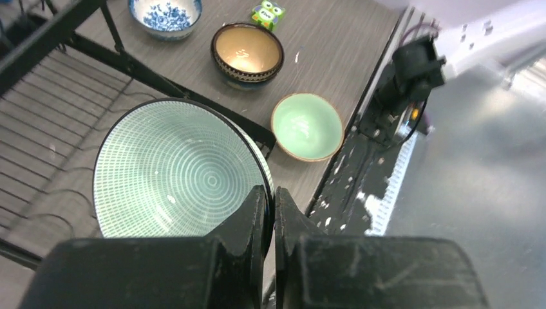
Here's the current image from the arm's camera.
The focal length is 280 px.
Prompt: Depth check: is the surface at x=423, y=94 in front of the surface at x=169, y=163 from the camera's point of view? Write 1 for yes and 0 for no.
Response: 0

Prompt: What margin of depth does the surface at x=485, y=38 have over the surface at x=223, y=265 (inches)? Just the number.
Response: 13.7

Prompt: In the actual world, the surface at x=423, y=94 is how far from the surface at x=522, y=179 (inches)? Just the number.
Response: 13.5

